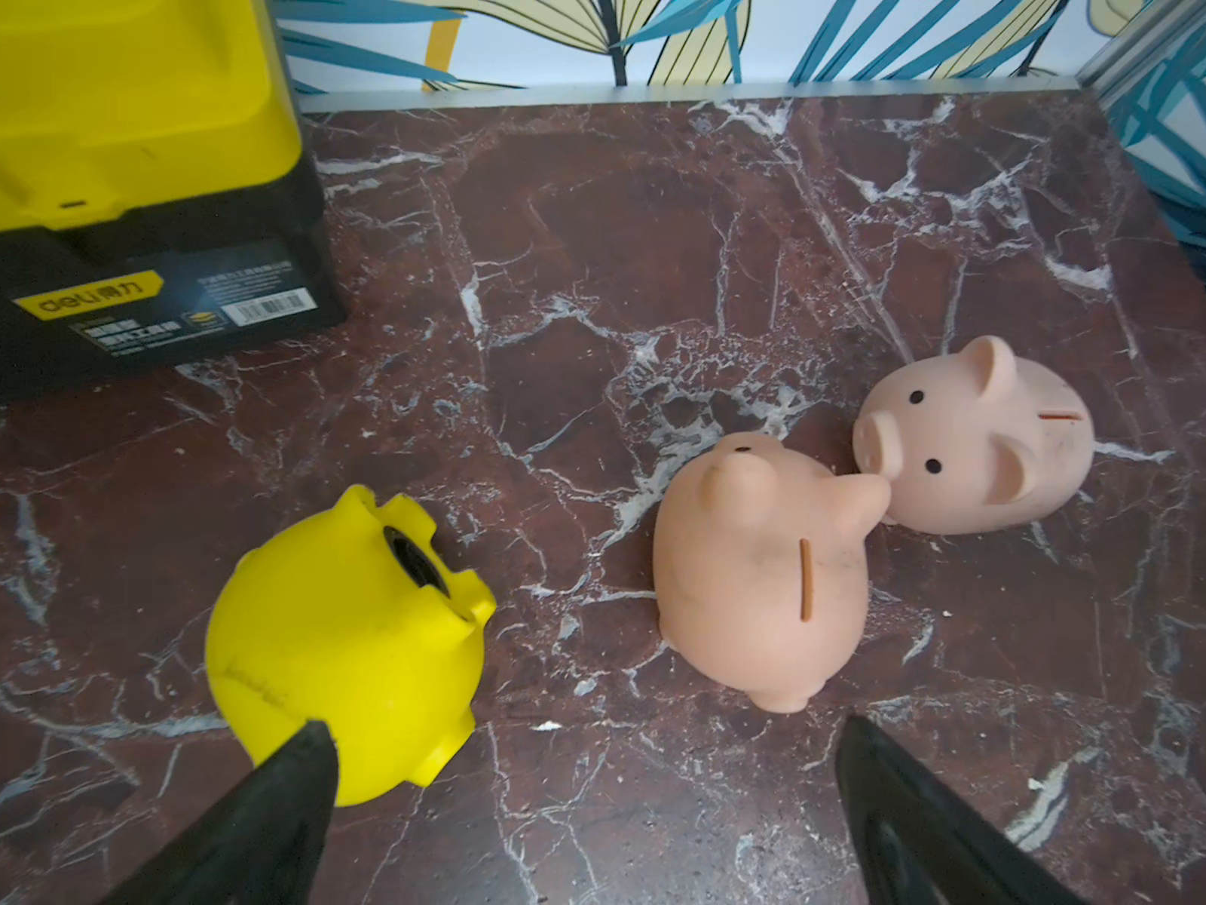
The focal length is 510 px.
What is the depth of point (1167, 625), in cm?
35.5
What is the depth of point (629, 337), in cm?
35.2
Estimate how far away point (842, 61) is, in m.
0.469
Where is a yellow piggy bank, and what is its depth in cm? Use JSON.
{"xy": [347, 624], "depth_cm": 18.8}
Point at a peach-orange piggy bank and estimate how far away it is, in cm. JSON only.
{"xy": [760, 567], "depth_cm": 21.8}
